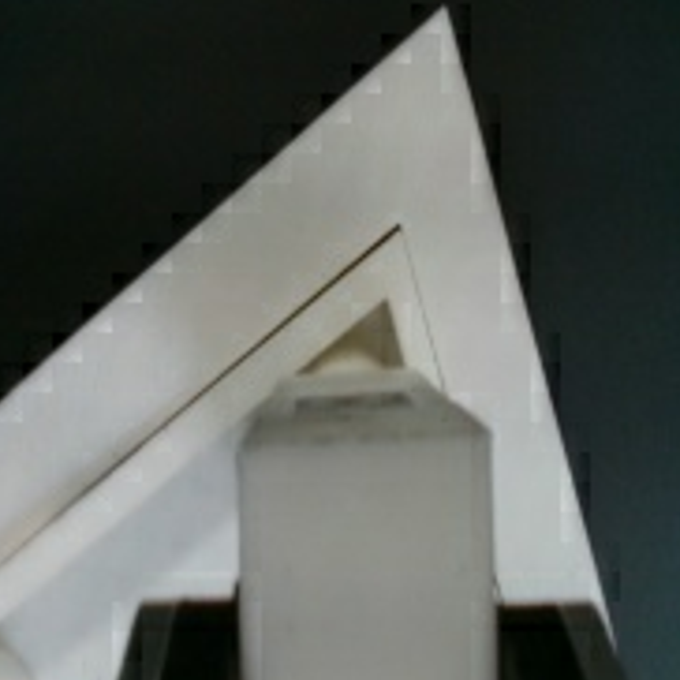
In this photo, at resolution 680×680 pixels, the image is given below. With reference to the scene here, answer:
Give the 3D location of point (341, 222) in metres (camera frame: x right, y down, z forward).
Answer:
(0.000, -0.015, 0.130)

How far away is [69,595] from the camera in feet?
0.543

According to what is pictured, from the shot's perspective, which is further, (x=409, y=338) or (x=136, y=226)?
(x=136, y=226)

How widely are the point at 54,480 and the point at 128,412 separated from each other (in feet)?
0.069

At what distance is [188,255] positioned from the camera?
0.134m

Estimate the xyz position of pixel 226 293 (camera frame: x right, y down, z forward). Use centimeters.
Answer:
(-2.6, -0.6, 13.3)

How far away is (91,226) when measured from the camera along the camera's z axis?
16.4cm

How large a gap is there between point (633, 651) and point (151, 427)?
128 mm

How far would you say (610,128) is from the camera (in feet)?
0.495

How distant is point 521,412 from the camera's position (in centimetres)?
12.9

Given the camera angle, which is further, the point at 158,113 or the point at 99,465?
the point at 158,113

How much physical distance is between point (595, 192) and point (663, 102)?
20 mm

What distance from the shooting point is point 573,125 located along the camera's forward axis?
0.497ft

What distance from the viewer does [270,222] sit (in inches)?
5.18

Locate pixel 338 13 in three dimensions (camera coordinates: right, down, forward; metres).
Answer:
(0.000, -0.048, 0.154)

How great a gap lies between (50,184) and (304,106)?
7.3 cm

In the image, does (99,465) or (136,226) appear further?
(136,226)

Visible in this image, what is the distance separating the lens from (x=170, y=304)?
0.135 meters

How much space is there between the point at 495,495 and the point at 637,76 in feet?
0.235

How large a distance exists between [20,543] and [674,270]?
0.166m

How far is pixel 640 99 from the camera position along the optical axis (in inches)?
5.89
